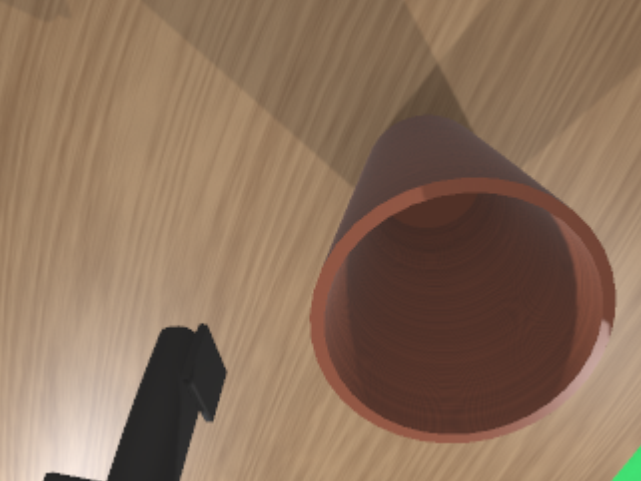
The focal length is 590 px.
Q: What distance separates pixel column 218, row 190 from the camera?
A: 0.230 m
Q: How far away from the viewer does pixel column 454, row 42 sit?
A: 0.199 m
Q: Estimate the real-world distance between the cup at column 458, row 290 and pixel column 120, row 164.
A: 0.141 m
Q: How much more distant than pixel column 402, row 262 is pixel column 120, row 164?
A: 0.031 m
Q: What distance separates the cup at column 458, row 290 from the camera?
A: 0.183 m
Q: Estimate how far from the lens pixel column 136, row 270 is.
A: 0.247 m
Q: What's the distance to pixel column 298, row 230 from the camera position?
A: 0.234 m
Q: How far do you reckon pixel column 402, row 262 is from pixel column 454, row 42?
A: 0.081 m
